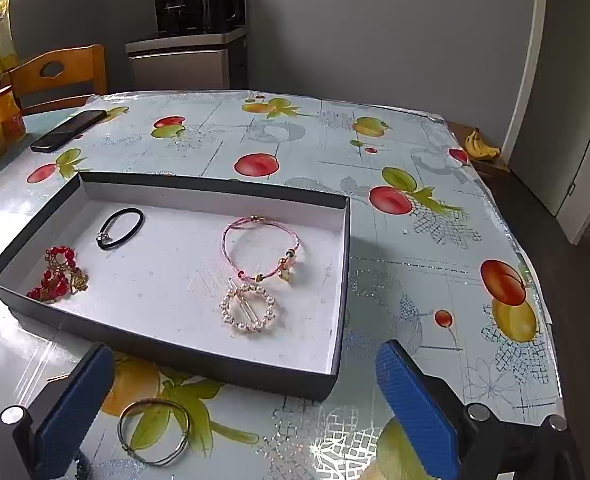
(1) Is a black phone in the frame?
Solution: Yes.
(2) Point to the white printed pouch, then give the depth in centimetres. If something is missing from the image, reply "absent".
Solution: absent
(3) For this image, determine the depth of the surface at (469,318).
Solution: It's roughly 24.8 cm from the lens.
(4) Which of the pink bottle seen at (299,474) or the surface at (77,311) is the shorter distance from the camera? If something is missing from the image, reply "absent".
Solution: absent
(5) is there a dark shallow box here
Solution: Yes.
